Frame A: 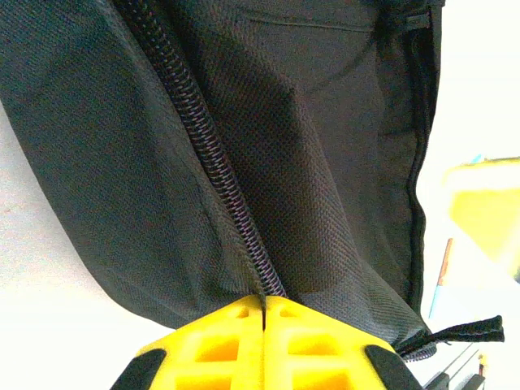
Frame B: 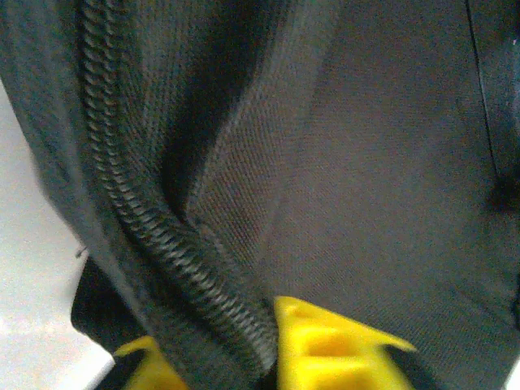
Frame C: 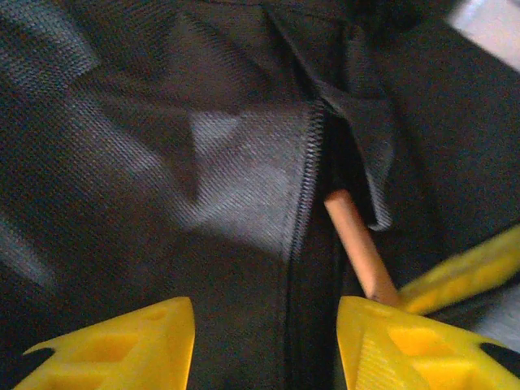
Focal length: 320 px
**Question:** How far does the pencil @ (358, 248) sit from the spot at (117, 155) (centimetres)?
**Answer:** About 9.1 centimeters

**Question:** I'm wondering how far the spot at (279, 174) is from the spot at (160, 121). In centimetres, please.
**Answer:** About 4.5 centimeters

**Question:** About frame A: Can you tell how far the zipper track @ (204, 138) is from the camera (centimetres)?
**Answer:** About 9.1 centimeters

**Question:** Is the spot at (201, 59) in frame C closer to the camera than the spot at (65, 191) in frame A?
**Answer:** Yes

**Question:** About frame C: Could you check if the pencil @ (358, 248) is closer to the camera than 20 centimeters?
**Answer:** Yes

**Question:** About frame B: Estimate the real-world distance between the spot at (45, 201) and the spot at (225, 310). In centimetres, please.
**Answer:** About 8.8 centimeters

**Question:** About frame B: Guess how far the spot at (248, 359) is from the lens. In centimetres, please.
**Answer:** About 6.5 centimeters

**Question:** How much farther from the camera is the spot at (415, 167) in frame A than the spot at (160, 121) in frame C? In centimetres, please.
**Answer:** 22.8 centimeters

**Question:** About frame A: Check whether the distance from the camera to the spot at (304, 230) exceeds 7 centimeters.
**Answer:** Yes

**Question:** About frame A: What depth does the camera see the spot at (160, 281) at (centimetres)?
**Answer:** About 14.3 centimeters

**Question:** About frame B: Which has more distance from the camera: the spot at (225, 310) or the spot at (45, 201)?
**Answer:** The spot at (45, 201)

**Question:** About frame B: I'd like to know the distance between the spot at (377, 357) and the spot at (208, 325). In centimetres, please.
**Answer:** About 3.6 centimeters

